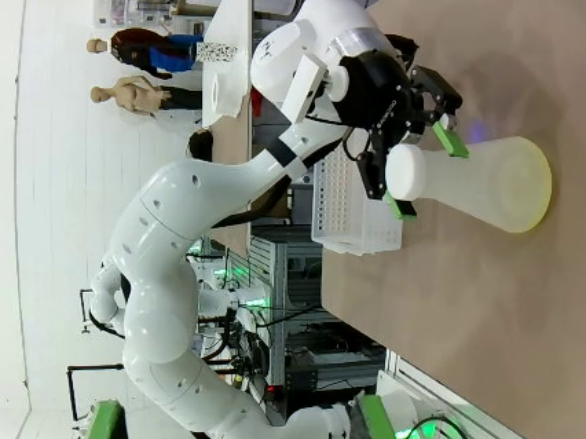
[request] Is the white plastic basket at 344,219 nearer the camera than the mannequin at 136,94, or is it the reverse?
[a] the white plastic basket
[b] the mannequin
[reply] a
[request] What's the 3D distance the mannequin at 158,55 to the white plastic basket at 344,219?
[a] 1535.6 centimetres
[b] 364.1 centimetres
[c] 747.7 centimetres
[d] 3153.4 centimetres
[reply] b
